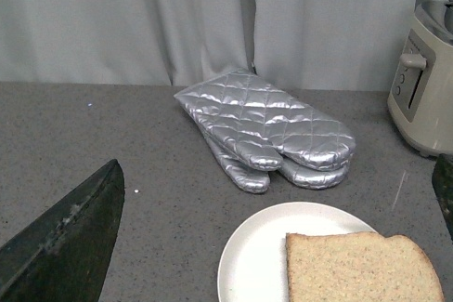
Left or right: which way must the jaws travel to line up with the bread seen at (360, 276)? right
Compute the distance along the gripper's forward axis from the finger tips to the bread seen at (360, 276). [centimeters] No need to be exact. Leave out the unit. 14
